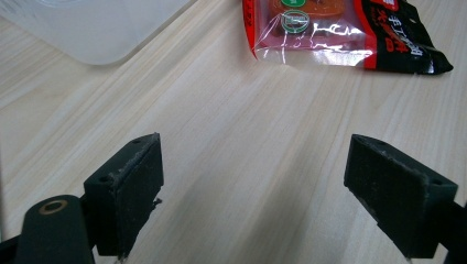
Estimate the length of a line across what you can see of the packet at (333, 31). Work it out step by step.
Physical span ≈ 14.2 cm
Edge pixels: (245, 25), (430, 38)
Span in the image = √((430 − 245)² + (38 − 25)²) = 185 px
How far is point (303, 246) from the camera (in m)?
0.112
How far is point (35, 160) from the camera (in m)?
0.126
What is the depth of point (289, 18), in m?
0.160
